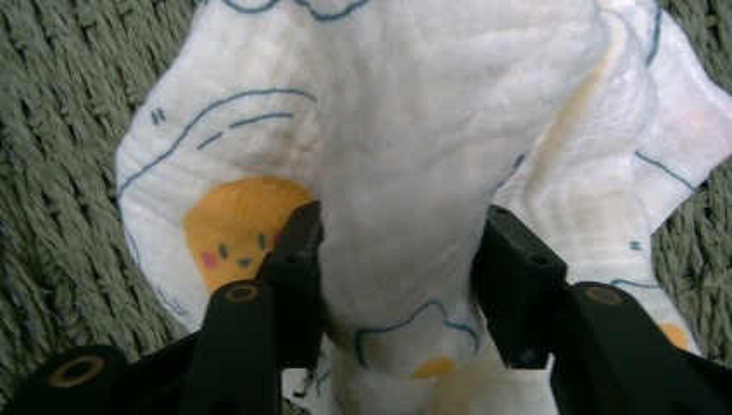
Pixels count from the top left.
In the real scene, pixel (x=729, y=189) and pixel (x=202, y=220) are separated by 14.3 cm, point to point.
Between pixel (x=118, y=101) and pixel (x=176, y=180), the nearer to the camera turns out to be pixel (x=176, y=180).
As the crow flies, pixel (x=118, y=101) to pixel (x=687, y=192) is 15.5 cm.
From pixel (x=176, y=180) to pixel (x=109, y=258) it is 5.6 cm.
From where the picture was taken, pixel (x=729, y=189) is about 10.7 cm away.
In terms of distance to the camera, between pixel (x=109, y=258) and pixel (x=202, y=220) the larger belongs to pixel (x=109, y=258).
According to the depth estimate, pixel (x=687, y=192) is 8.9 cm from the camera.
